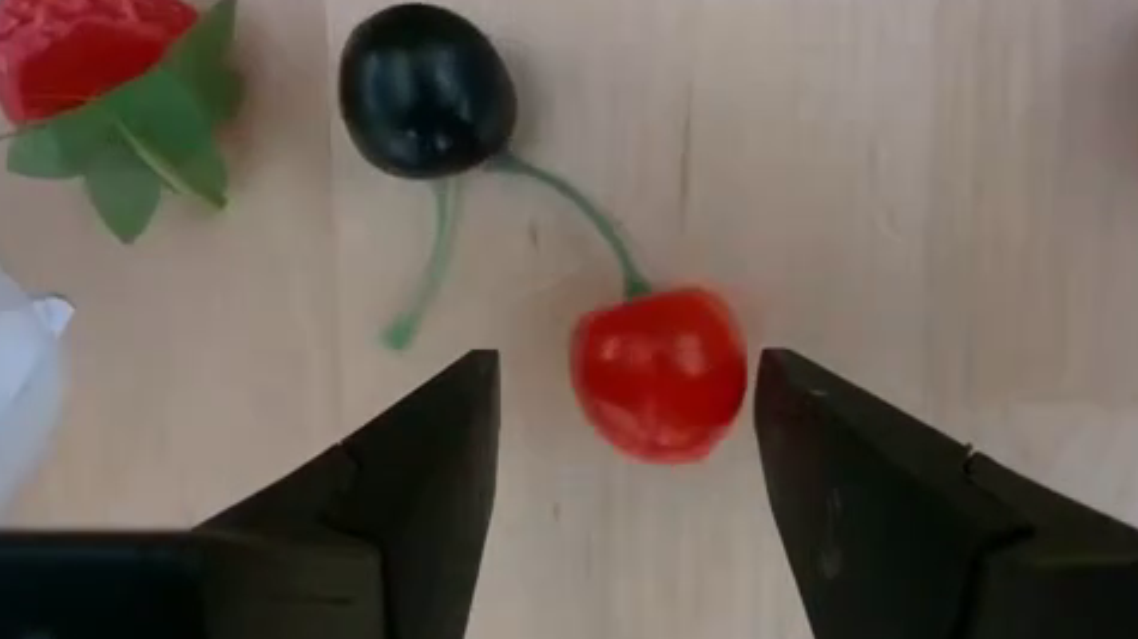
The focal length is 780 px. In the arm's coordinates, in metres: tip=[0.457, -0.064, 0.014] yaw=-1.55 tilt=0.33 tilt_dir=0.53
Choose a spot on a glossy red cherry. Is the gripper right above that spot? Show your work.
Glossy red cherry: pixel (657, 369)
Where the gripper would land: (634, 387)
Gap right in the image ≈ 0.003 m
Gap up in the image ≈ 0.004 m
Image right, in the arm's axes = (cos(yaw), sin(yaw)) = (cos(-1.55), sin(-1.55)) = (0.021, -1.000)
Image up, in the arm's axes = (-sin(yaw), cos(yaw)) = (1.000, 0.021)
Move = gap right * image right + gap up * image up = 0.003 * (0.021, -1.000) + 0.004 * (1.000, 0.021) = (0.004, -0.003) m
Target = tip + move = (0.457, -0.064) + (0.004, -0.003) = (0.461, -0.067) m
Distance to move = sqrt(0.004^2 + (-0.003)^2) = 0.005 m
Lined up (within 0.02 m)? 0.005 < 0.02, so yes
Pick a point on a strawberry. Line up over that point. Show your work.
Strawberry: pixel (89, 44)
Where the gripper would land: (634, 387)
Gap right in the image ≈ -0.073 m
Gap up in the image ≈ 0.048 m
Image right, in the arm's axes = (cos(yaw), sin(yaw)) = (cos(-1.55), sin(-1.55)) = (0.021, -1.000)
Image up, in the arm's axes = (-sin(yaw), cos(yaw)) = (1.000, 0.021)
Move = gap right * image right + gap up * image up = -0.073 * (0.021, -1.000) + 0.048 * (1.000, 0.021) = (0.046, 0.074) m
Target = tip + move = (0.457, -0.064) + (0.046, 0.074) = (0.503, 0.010) m
Distance to move = sqrt(0.046^2 + 0.074^2) = 0.087 m
Lined up before moving (within 0.02 m)? 0.087 >= 0.02, so no
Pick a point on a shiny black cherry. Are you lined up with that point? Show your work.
Shiny black cherry: pixel (430, 89)
Where the gripper would land: (634, 387)
Gap right in the image ≈ -0.026 m
Gap up in the image ≈ 0.041 m
Image right, in the arm's axes = (cos(yaw), sin(yaw)) = (cos(-1.55), sin(-1.55)) = (0.021, -1.000)
Image up, in the arm's axes = (-sin(yaw), cos(yaw)) = (1.000, 0.021)
Move = gap right * image right + gap up * image up = -0.026 * (0.021, -1.000) + 0.041 * (1.000, 0.021) = (0.040, 0.027) m
Target = tip + move = (0.457, -0.064) + (0.040, 0.027) = (0.497, -0.037) m
Distance to move = sqrt(0.040^2 + 0.027^2) = 0.048 m
Lined up (within 0.02 m)? 0.048 >= 0.02, so no
